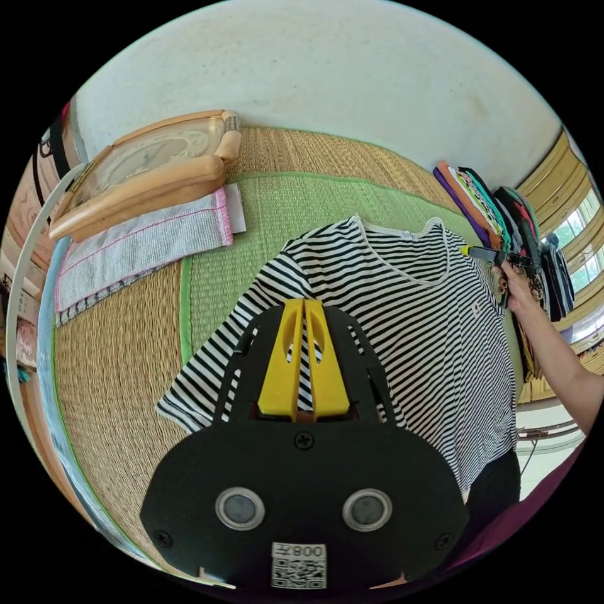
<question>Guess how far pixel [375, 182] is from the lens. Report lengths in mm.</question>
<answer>Roughly 426 millimeters.</answer>
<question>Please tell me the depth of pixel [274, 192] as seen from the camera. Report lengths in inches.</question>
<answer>Roughly 12.2 inches.</answer>
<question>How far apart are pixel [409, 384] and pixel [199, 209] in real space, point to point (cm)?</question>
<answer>Roughly 44.1 centimeters.</answer>
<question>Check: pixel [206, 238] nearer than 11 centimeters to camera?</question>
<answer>No.</answer>
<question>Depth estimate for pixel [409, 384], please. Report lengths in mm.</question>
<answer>Roughly 247 millimeters.</answer>
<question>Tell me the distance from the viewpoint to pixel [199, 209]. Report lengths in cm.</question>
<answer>Roughly 22.3 centimeters.</answer>
